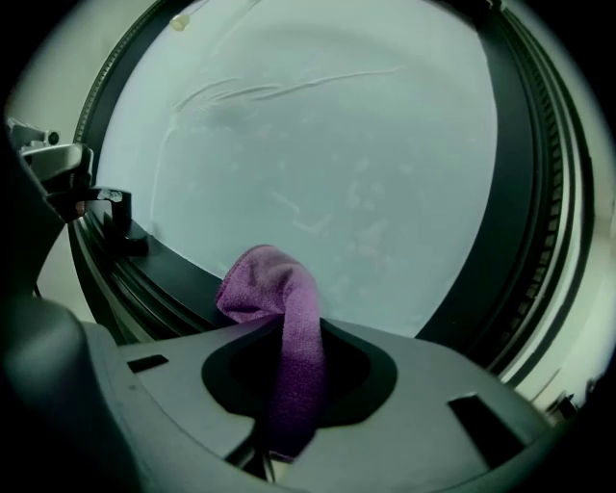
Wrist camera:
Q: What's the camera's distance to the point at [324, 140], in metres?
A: 0.106
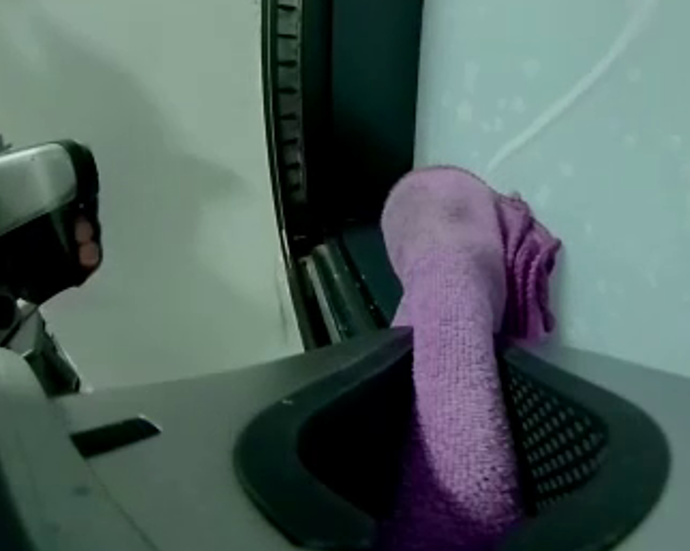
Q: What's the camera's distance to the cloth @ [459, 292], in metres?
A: 0.099
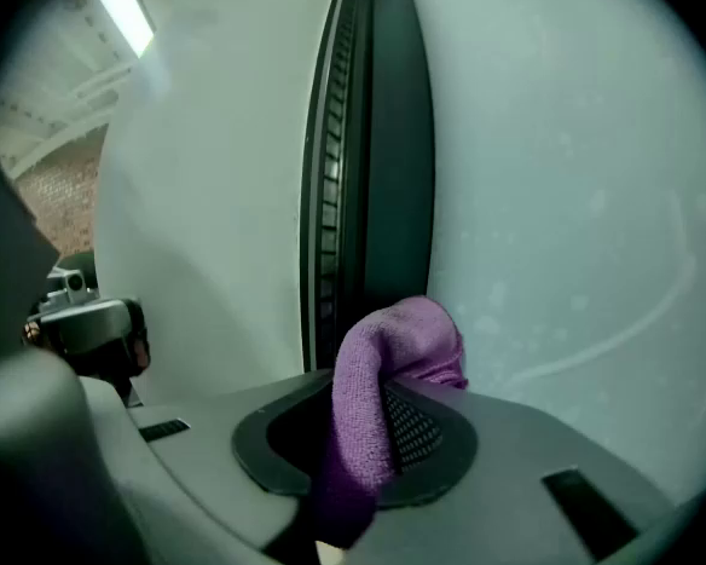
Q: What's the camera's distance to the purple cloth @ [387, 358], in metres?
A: 0.098
